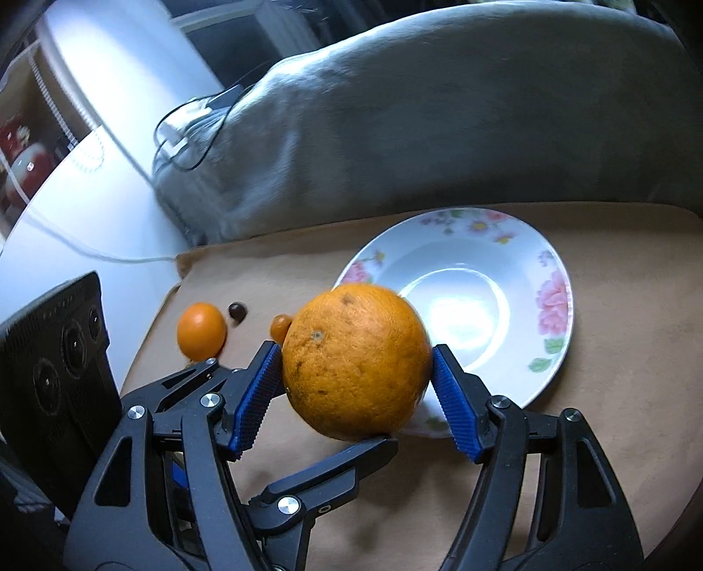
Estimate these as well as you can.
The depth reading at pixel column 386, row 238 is 0.237 metres.
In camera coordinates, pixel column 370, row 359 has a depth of 0.096 metres.
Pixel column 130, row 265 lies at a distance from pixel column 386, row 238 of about 0.482 metres.
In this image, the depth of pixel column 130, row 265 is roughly 0.391 metres.
